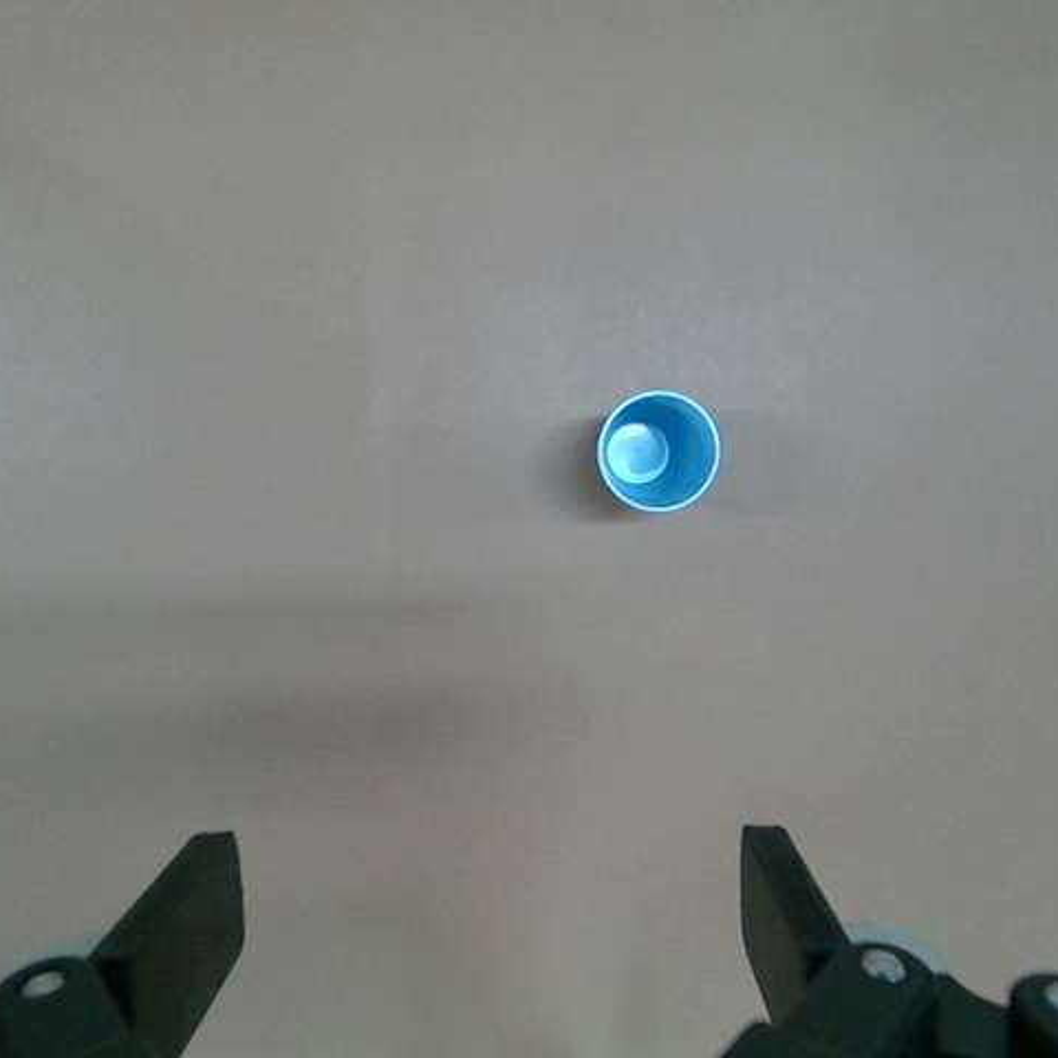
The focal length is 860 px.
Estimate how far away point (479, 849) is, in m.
0.686
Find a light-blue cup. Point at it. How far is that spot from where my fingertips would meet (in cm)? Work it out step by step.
Where the fingertips would meet: pixel (491, 843), depth: about 16.4 cm
Light-blue cup: pixel (657, 446), depth: about 65.9 cm
Forward = object depth - fingertip depth = 65.9 - 16.4 = 49.5 cm
Right of the fingertips: about 9.6 cm
Down from the fingertips: about -12.6 cm
Total distance = sqrt(forward^2 + right^2 + down^2) = sqrt(49.5^2 + 9.6^2 + (-12.6)^2) = 52.0 cm
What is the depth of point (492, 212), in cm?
64.7
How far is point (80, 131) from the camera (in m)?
0.634
